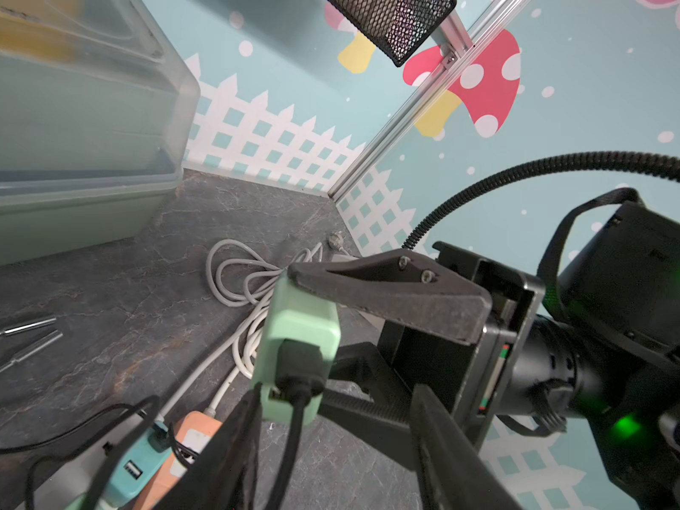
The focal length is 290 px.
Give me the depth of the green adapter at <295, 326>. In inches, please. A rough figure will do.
4 inches
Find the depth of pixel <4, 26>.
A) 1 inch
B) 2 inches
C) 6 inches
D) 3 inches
C)
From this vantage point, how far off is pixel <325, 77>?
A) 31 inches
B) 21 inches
B)
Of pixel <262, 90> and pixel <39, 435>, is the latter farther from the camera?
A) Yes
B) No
B)
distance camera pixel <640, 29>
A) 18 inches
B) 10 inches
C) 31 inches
A)
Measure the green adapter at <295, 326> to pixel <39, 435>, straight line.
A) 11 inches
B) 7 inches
A)
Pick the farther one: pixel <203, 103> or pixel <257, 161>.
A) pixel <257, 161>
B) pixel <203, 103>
A)
